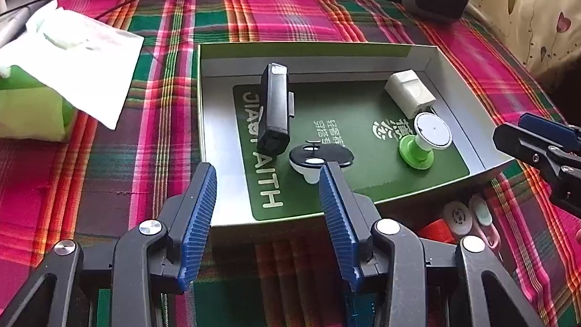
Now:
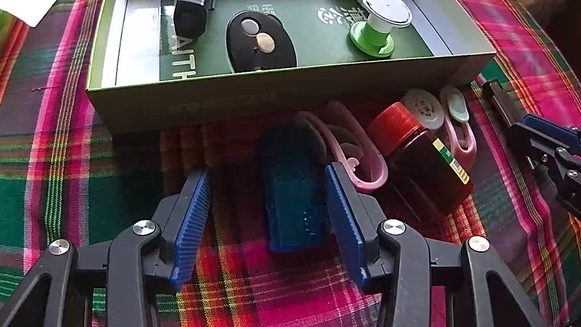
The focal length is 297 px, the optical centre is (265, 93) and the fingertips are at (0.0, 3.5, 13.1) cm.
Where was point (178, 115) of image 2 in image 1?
[274, 236]
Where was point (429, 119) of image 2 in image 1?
[461, 227]
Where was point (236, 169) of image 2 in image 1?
[316, 273]
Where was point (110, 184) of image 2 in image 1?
[214, 289]
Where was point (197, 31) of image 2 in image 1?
[278, 151]
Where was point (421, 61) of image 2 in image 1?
[459, 182]
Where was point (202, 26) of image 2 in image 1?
[283, 148]
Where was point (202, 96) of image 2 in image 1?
[293, 226]
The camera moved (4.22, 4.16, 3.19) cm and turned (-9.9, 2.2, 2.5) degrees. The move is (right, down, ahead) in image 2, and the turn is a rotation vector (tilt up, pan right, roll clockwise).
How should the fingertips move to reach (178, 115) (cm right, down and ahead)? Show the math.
Same point in image 1: (274, 236)
Lens distortion: large, but it has little effect on this depth
With the camera's turn undone = (274, 236) rotated by (9.9, -2.2, -2.5) degrees = (267, 177)
Parallax in x = 267 - 178 = 89 px
Pixels from centre = 267 - 265 = 2 px
Depth = (focal length * move right - pixels from centre * move ahead) / parallax = (297 * 4.22 - 2 * 3.19) / 89 = (1253.34 - 6.38) / 89 = 1246.96 / 89 = 14.0 cm
Right of the camera = (x - centre x) * depth / focal length = (178 - 265) * 14.0 / 297 = -4.1 cm
Down from the camera = (y - centre y) * depth / focal length = (115 - 93) * 14.0 / 297 = 1.0 cm
From the fingertips = (right, down, depth) - fingertips = (-4.1, 1.0, 14.0) - (0.0, 3.5, 13.1) = (-4.1, -2.5, 0.9) cm
Is that point where the fingertips would close? no
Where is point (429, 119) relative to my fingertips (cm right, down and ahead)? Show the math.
Same point in image 1: (461, 227)
Lens distortion: too large to triangulate
Estimated depth: about 13.8 cm
Right of the camera: about 8.5 cm
Down from the camera: about 1.4 cm
From the fingertips = (right, down, depth) - fingertips = (8.5, 1.4, 13.8) - (0.0, 3.5, 13.1) = (8.5, -2.1, 0.7) cm
Is that point where the fingertips would close? no
